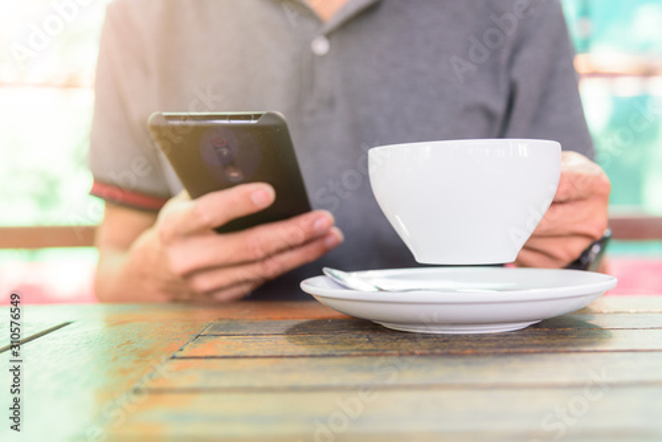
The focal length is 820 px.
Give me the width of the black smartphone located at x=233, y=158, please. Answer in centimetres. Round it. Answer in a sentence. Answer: The span of the black smartphone located at x=233, y=158 from edge to edge is 7 cm.
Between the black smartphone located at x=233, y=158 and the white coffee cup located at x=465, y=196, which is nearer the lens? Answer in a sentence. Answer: In the depth comparison of the white coffee cup located at x=465, y=196 and the black smartphone located at x=233, y=158, the closer one is the white coffee cup.
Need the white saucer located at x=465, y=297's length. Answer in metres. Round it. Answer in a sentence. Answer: Measured end to end, the white saucer located at x=465, y=297 is approximately 0.14 m.
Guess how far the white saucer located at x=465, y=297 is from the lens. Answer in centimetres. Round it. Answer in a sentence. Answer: The distance from the camera to the white saucer located at x=465, y=297 is 36 cm.
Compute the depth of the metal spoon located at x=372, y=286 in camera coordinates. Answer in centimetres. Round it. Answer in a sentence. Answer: The depth of the metal spoon located at x=372, y=286 is 44 cm.
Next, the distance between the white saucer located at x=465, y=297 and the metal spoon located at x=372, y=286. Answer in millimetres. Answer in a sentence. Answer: distance from the white saucer located at x=465, y=297 to the metal spoon located at x=372, y=286 is roughly 90 mm
